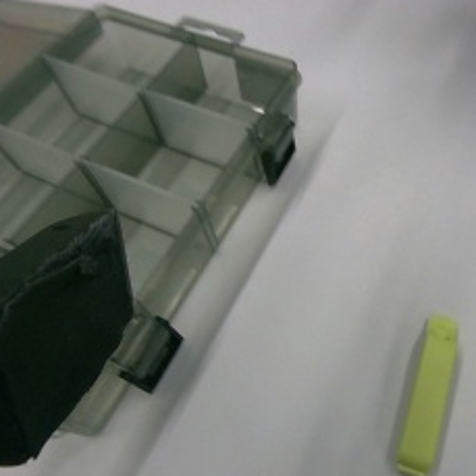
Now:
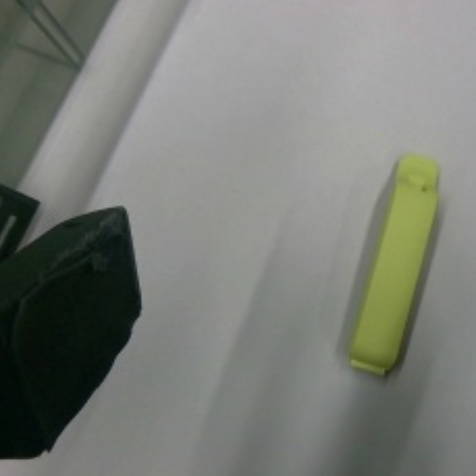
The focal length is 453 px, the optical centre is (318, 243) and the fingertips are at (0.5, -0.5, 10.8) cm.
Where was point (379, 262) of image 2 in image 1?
[416, 391]
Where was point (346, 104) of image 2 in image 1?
[390, 280]
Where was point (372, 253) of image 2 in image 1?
[411, 385]
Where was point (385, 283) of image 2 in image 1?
[422, 405]
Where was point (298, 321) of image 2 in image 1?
[357, 434]
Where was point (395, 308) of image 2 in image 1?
[432, 424]
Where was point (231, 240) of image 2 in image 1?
[309, 371]
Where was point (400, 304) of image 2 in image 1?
[434, 422]
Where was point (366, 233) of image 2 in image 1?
[406, 370]
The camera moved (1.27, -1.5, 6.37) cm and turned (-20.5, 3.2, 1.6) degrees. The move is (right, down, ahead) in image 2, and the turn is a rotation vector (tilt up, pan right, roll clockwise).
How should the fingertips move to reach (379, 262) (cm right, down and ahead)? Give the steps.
In image 1: (416, 391)
Lens distortion: small
With the camera's turn undone = (416, 391) rotated by (20.5, -3.2, -1.6) degrees = (387, 221)
Disparity in y = 221 − 262 = -41 px
Pixels from centre = 221 − 243 = -22 px
Depth = (focal length × move down − pixels from centre × move ahead) ÷ disparity = (453 × (-1.5) − (-22) × 6.37) ÷ (-41) = (-679.5 − (-140.14)) ÷ (-41) = -539.36 ÷ (-41) = 13.2 cm
Right of the camera = (x − centre x) × depth ÷ focal length = (379 − 318) × 13.2 ÷ 453 = 1.8 cm
Down from the camera = (y − centre y) × depth ÷ focal length = (262 − 243) × 13.2 ÷ 453 = 0.6 cm
Offset = (right, down, depth) − fingertips = (1.8, 0.6, 13.2) − (0.5, -0.5, 10.8) = (1.3, 1.1, 2.4) cm
Between the fingers? no
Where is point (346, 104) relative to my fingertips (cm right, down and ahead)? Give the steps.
In image 1: (390, 280)
Lens distortion: small
With the camera's turn undone = (390, 280) rotated by (20.5, -3.2, -1.6) degrees = (365, 113)
Disparity in x = 365 − 346 = 19 px
Pixels from centre = 365 − 318 = 47 px
Depth = (focal length × move right − pixels from centre × move ahead) ÷ disparity = (453 × 1.27 − 47 × 6.37) ÷ 19 = (575.31 − 299.39) ÷ 19 = 275.92 ÷ 19 = 14.5 cm
Right of the camera = (x − centre x) × depth ÷ focal length = (346 − 318) × 14.5 ÷ 453 = 0.9 cm
Down from the camera = (y − centre y) × depth ÷ focal length = (104 − 243) × 14.5 ÷ 453 = -4.4 cm
Offset = (right, down, depth) − fingertips = (0.9, -4.4, 14.5) − (0.5, -0.5, 10.8) = (0.4, -3.9, 3.7) cm
Between the fingers? no
